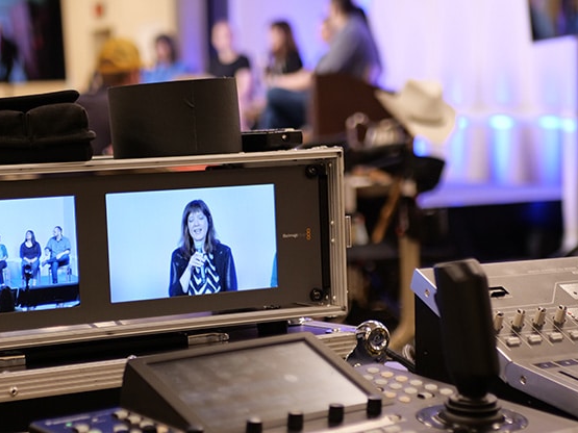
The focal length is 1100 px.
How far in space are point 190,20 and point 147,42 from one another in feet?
2.07

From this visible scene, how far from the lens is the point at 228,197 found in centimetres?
146

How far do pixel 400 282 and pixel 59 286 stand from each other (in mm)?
3439

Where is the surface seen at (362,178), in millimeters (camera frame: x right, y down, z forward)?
(351, -180, 5223)

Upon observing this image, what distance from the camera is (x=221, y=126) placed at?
1.51m

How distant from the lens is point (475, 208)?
6.17 metres

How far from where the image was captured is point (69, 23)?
1166 cm

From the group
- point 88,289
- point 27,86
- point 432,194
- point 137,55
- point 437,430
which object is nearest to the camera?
point 437,430

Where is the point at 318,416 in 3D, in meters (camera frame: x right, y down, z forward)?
(0.03, 0.22, 1.20)

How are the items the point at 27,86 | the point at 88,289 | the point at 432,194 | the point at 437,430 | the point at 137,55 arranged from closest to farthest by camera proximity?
the point at 437,430, the point at 88,289, the point at 137,55, the point at 432,194, the point at 27,86

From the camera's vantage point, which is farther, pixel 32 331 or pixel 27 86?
pixel 27 86

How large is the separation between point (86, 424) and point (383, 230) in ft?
12.0

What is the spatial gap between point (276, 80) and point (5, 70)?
2042 mm

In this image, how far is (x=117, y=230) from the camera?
141cm

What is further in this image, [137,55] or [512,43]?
[512,43]

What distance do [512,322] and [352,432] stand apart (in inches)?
14.7

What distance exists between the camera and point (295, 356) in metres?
1.30

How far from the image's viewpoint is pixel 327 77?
6077 millimetres

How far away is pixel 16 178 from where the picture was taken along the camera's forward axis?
134cm

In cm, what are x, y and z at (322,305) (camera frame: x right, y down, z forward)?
(5, 13, 155)

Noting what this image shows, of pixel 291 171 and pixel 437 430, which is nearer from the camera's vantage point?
pixel 437 430

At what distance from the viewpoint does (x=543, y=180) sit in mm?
6894

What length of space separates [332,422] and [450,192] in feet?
18.9
